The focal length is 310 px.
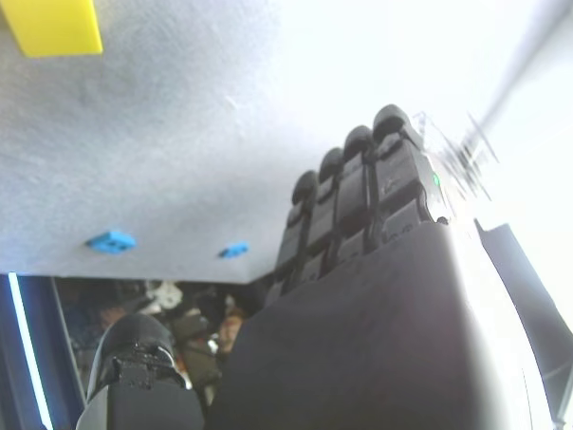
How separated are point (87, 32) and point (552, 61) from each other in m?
0.515

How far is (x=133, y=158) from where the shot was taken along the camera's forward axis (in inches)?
9.43

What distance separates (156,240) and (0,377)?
32.2cm

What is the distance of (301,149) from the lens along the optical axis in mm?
340

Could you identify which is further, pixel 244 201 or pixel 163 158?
pixel 244 201

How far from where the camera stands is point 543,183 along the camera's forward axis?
50.3 cm

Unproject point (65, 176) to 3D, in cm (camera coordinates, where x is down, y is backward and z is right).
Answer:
(-2.7, -22.4, -15.2)

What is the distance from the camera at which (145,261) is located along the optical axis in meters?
0.437

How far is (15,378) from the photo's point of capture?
17.94 inches

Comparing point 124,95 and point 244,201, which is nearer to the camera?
point 124,95

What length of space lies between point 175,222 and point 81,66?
226mm

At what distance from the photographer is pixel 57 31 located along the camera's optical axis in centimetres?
12.7

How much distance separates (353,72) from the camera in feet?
0.860

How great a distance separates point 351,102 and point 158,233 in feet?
0.858

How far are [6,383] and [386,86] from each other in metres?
0.632

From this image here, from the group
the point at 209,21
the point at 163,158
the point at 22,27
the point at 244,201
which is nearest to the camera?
the point at 22,27

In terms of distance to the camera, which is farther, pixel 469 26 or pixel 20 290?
pixel 20 290

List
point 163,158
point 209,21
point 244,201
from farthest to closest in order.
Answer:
1. point 244,201
2. point 163,158
3. point 209,21

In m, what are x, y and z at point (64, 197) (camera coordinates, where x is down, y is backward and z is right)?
(-0.013, -0.244, -0.167)

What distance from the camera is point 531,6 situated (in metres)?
0.299

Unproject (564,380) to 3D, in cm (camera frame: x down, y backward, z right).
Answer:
(31.4, -53.8, 53.0)

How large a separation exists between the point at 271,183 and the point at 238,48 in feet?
0.660

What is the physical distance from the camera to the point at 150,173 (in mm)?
264
